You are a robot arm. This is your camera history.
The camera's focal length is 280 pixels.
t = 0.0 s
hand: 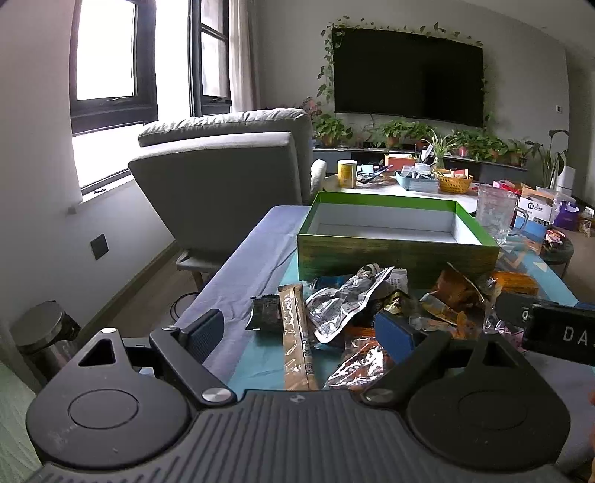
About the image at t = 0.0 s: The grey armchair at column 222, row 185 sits 81.3 centimeters from the camera.
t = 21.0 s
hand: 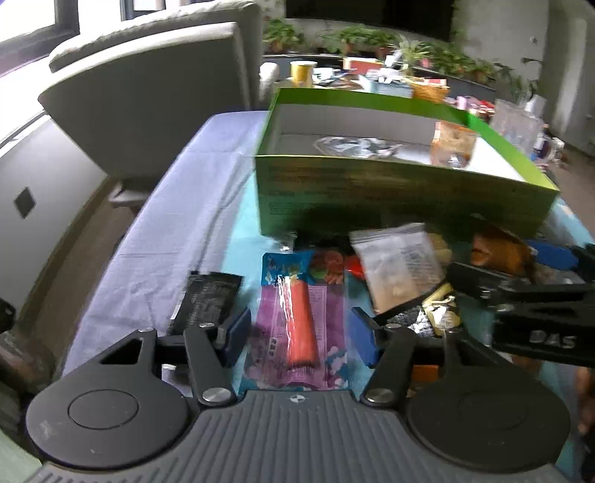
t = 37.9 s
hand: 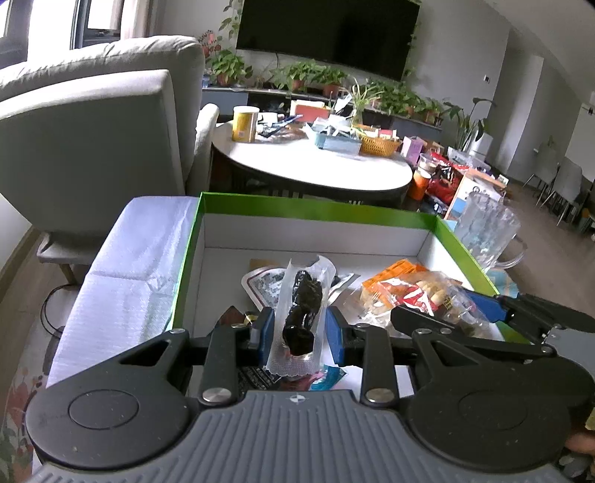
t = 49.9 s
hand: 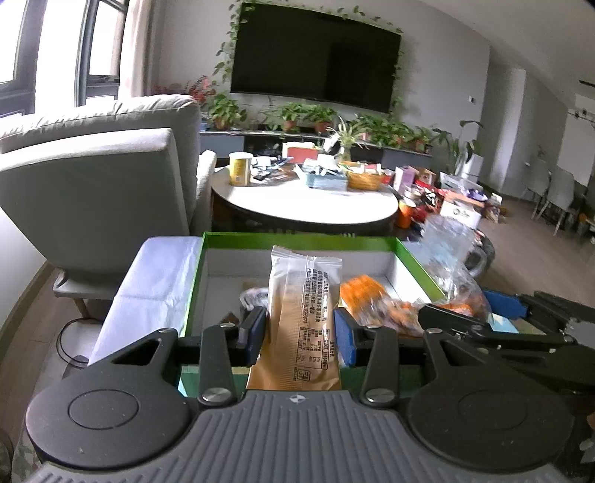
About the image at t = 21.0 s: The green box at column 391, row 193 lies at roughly 18.6 centimeters from the camera.
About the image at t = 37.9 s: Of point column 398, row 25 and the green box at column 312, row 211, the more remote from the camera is point column 398, row 25.
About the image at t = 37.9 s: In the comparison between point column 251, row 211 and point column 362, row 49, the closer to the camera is point column 251, row 211.
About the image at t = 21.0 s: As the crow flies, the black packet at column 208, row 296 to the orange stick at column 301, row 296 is 5.6 centimeters.
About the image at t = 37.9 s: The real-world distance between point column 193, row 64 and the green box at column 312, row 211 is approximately 40.9 centimeters.
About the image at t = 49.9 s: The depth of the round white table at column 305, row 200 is 93.4 centimeters.
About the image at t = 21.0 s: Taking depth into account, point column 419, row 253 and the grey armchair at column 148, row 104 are 65.8 centimeters apart.
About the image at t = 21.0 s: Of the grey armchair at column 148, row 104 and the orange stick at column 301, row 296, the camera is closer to the orange stick.
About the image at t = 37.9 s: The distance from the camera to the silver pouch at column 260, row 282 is 24.3 centimeters.
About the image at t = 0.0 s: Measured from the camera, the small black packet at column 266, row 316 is 29.5 centimeters away.
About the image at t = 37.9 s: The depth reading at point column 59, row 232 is 62.8 centimeters.
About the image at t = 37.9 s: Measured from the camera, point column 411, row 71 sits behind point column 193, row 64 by 180.3 centimeters.
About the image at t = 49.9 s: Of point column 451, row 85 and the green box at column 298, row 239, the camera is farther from point column 451, row 85.
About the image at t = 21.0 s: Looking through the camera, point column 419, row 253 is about 16.6 centimeters away.
